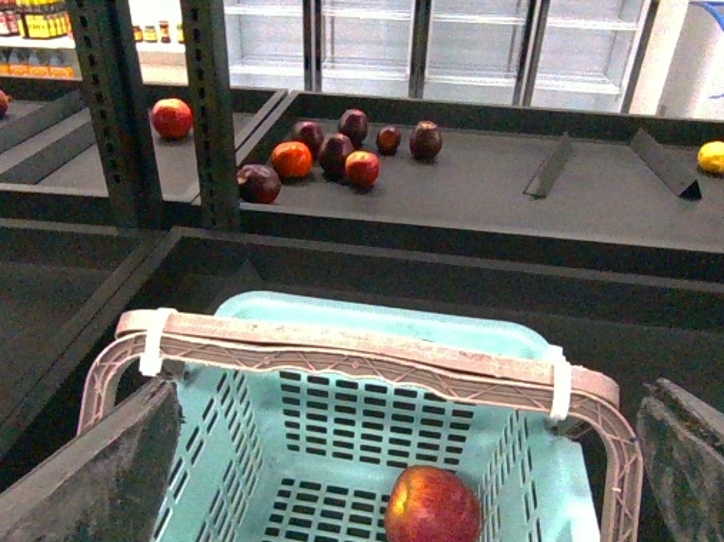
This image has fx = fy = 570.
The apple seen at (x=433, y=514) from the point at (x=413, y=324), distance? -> 16.4 centimetres.
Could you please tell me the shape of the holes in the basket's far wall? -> The holes are roughly rectangular, with rounded corners.
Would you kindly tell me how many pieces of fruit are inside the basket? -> There is one piece of fruit visible inside the basket.
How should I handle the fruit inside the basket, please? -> Please grip it gently around its sides and lift it straight up, so that it isn't bruised or knocked against the basket.
